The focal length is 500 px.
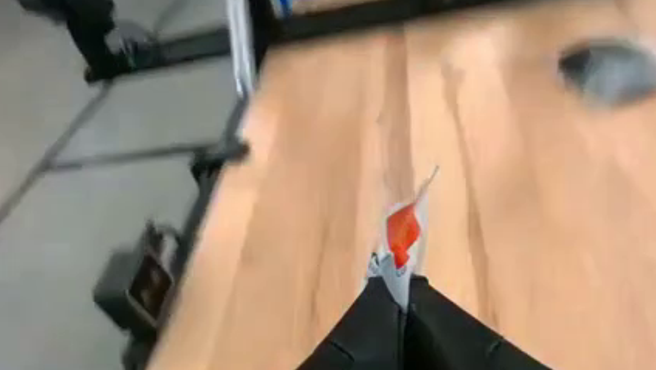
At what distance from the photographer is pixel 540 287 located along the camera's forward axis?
308 mm

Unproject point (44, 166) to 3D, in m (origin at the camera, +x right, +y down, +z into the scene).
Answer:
(-1.322, -0.084, 2.369)

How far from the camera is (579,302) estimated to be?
29.3 cm

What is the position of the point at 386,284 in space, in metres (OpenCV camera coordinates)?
(0.011, 0.019, 0.097)

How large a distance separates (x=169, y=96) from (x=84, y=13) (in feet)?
6.686

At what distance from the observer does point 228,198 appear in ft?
1.510

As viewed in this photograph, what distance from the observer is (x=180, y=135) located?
230.0 centimetres

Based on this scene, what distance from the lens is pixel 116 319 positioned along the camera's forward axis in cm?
34.1

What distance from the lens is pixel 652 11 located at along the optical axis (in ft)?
1.727

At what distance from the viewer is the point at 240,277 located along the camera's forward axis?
380 millimetres

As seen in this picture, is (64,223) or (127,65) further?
(64,223)

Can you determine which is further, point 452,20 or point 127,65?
point 127,65

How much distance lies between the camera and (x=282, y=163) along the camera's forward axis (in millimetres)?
482

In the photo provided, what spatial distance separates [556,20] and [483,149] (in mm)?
241

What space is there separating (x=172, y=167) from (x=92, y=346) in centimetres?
83.4

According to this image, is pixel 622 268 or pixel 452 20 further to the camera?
pixel 452 20

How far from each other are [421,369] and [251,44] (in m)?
0.595
